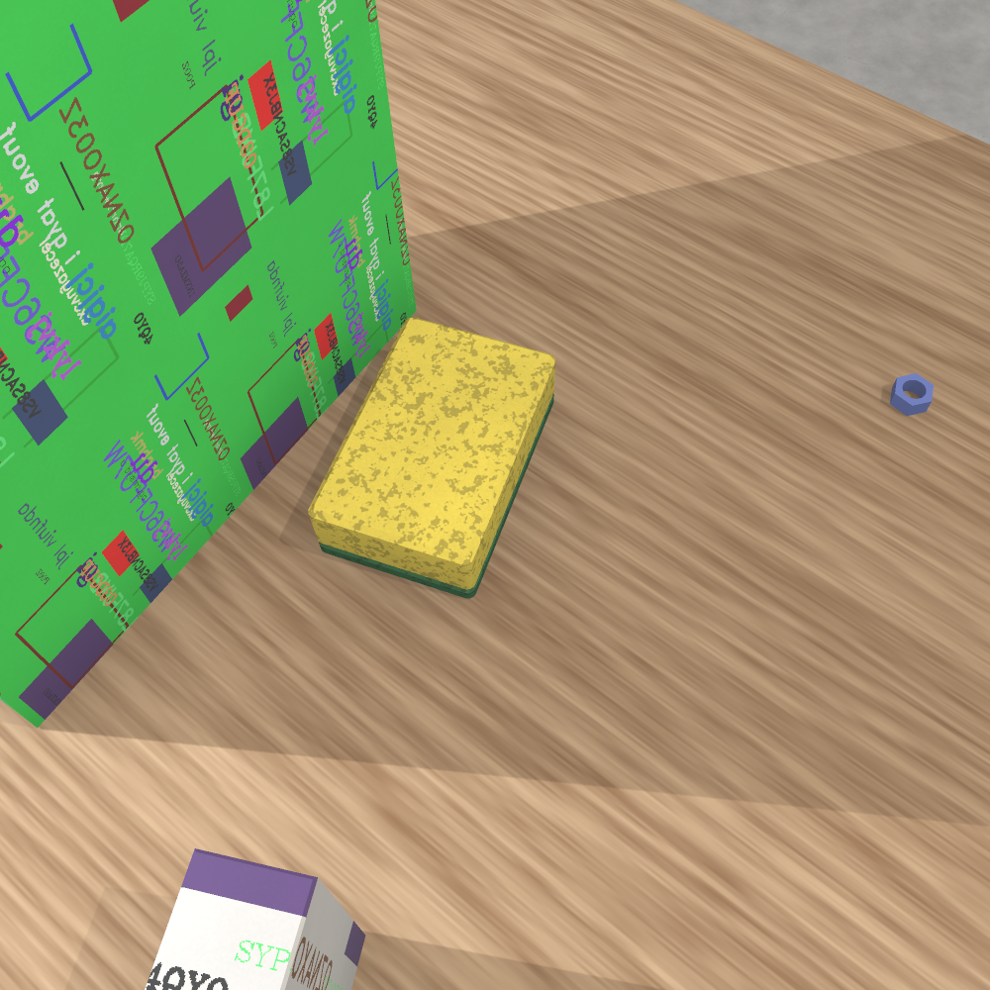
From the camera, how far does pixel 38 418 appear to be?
0.27 meters

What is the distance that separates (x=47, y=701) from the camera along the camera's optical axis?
0.33 metres

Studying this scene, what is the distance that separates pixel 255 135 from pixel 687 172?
0.22 metres

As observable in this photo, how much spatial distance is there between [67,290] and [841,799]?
0.26 m

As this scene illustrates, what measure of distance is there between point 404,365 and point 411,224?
0.319 ft

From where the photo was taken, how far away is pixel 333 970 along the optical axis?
26.7 centimetres

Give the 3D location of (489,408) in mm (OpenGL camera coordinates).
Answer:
(-2, 29, -361)

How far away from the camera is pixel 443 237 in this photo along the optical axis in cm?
43.8

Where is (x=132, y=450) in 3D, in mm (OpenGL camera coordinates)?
(-104, 13, -309)

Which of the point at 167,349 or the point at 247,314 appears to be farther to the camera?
the point at 247,314

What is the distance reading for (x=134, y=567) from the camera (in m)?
0.34

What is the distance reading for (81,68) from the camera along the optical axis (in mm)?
229

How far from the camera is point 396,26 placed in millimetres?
506

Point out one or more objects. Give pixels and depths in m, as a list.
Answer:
- nut (915, 387): 0.391 m

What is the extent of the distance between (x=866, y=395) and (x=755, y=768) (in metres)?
0.15

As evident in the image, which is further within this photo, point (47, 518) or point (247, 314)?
point (247, 314)

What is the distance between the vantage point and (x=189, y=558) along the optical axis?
364 millimetres

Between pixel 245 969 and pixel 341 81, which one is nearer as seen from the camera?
pixel 245 969
